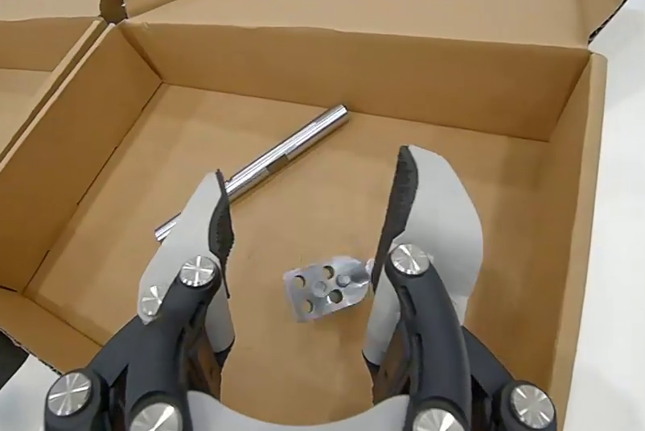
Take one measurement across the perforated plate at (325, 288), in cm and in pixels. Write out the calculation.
Physical span: about 2.4 cm
Edge pixels: (323, 263), (337, 310)
Span in the image = sqrt((337 - 323)^2 + (310 - 263)^2) = 49 px
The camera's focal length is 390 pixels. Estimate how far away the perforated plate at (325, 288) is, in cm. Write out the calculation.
Distance = focal length * physical span / span in the image = 390 * 2.4 / 49 = 19.1 cm
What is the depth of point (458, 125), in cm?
24.5
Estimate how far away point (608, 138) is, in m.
0.216
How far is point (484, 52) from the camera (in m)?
0.196
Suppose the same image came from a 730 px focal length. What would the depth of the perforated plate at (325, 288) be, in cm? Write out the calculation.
Distance = focal length * physical span / span in the image = 730 * 2.4 / 49 = 35.8 cm
